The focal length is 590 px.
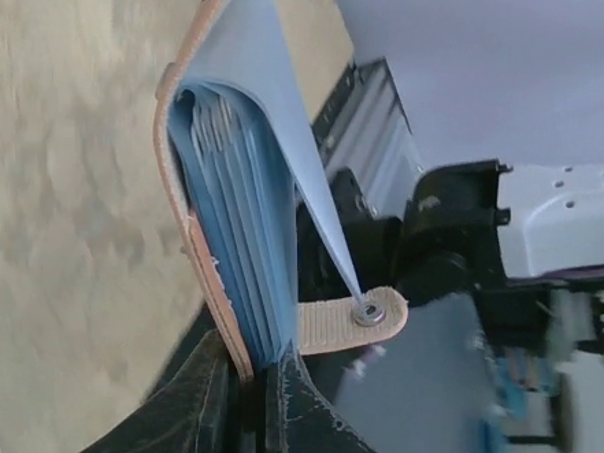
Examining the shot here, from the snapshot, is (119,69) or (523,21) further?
(523,21)

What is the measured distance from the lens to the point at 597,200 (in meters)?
0.359

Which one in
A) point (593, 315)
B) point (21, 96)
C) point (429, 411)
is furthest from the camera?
point (593, 315)

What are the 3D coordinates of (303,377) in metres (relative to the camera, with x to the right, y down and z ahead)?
(0.000, 0.028, 0.108)

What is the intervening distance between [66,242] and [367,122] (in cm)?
40.3

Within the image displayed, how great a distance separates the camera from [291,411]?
0.090 metres

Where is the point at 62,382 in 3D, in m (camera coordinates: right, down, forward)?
(-0.109, 0.071, 0.262)

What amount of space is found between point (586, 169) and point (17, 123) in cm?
32.8

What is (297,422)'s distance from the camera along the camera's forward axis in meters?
0.085

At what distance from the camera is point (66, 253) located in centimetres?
27.5

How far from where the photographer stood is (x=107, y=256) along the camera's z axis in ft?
0.973

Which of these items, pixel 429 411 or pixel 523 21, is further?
pixel 429 411

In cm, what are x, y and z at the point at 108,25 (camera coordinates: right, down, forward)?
(-10.5, -10.9, 32.0)

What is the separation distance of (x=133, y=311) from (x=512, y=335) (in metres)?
0.692

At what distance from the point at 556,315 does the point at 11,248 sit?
88.8 centimetres

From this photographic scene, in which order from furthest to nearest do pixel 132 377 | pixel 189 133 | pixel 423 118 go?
pixel 423 118 → pixel 132 377 → pixel 189 133

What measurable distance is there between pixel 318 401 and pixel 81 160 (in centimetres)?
23.4

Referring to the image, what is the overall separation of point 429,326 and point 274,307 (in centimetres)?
59.8

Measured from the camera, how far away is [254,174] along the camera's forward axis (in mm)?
106

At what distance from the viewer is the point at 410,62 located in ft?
2.195

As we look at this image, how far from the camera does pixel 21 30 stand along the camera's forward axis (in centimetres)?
27.1

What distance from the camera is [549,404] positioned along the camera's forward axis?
2398 mm
